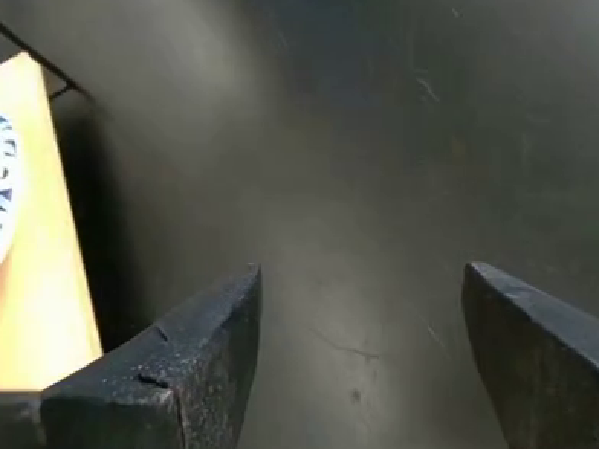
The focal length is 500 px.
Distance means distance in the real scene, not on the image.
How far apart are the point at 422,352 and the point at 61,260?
227 millimetres

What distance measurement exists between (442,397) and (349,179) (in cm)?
14.4

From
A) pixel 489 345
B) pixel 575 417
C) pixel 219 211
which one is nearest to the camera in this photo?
pixel 575 417

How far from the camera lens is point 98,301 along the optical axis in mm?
360

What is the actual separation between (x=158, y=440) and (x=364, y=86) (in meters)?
0.32

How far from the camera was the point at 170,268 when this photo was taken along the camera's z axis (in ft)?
1.15

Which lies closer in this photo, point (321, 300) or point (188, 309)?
point (188, 309)

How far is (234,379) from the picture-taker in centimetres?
8.7

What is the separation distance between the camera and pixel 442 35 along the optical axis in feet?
1.11

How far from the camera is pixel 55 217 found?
1.095ft

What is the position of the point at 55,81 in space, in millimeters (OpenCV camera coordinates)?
(-214, -126, 445)

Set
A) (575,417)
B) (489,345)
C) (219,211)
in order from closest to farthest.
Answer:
1. (575,417)
2. (489,345)
3. (219,211)

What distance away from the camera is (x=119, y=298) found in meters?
0.35

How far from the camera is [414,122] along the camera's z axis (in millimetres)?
324

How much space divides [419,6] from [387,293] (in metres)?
0.21

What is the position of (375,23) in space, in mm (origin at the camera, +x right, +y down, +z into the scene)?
(56, -148, 358)

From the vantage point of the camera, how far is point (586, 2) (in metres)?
0.31

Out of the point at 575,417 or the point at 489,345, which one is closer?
the point at 575,417

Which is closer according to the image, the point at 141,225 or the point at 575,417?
the point at 575,417

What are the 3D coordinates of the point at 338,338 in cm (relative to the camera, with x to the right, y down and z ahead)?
(2.3, 6.7, 29.7)

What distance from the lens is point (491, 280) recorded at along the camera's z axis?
94 millimetres

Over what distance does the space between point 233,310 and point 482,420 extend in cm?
22.6

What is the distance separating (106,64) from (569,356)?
17.55 inches
